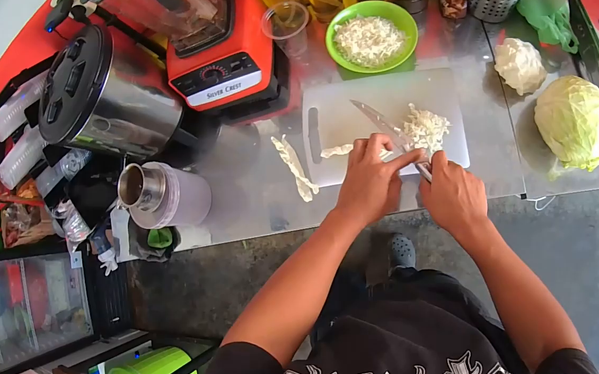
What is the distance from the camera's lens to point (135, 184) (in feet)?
1.812

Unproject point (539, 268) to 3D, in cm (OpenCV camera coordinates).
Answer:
(104.8, 33.9, 111.4)

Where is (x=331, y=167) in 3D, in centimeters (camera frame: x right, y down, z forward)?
(6.2, -3.7, 62.4)

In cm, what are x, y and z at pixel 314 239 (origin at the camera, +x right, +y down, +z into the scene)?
(2.0, 7.3, 44.9)

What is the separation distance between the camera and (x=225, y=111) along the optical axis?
29.68 inches

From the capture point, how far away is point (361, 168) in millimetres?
496

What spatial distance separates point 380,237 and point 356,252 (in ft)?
0.384

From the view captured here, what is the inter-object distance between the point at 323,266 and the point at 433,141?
0.312 m

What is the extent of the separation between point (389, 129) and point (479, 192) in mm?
196

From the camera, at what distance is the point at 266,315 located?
0.365 m

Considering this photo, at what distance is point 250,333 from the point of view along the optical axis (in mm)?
351

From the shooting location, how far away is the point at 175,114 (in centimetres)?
65.0

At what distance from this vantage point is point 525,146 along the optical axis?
53.2 cm

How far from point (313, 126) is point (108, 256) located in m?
0.765

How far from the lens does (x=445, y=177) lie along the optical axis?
0.438 meters

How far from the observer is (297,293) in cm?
38.8

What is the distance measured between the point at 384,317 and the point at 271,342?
154 millimetres
